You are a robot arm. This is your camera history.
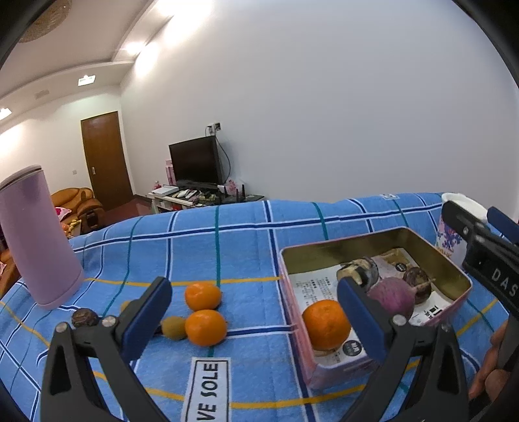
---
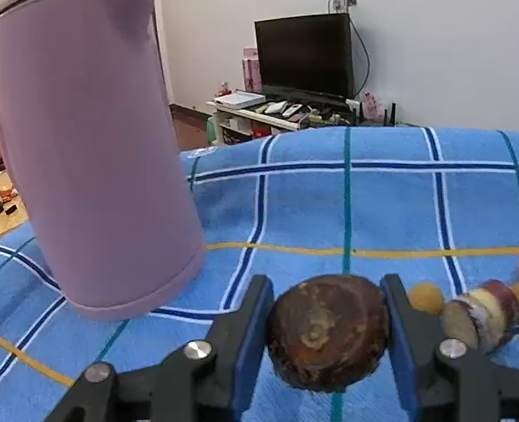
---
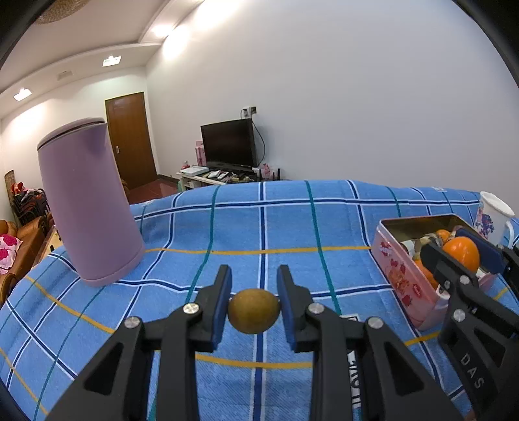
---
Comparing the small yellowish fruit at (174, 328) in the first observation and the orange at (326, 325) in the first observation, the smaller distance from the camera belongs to the orange.
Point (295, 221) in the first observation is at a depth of 28.7 cm.
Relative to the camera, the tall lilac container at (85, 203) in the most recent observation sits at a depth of 18.5 cm.
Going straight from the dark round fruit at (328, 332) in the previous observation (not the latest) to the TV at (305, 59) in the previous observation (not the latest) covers 189.4 cm.
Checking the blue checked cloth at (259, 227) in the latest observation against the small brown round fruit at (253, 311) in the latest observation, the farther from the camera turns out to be the blue checked cloth.
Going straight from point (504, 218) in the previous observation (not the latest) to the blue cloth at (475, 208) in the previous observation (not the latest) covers 2.7 cm.
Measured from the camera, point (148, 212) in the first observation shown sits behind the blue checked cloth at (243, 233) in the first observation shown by 273.7 cm.
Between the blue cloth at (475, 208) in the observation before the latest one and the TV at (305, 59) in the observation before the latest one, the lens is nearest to the blue cloth.
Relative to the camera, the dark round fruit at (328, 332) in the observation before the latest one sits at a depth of 9.1 cm.
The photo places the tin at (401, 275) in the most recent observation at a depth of 16.8 cm.
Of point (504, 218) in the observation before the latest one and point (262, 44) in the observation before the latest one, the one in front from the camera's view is point (504, 218) in the observation before the latest one.
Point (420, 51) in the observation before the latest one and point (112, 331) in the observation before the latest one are 156.5 cm apart.
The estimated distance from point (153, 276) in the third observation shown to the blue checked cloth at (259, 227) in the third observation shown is 16.8 cm.
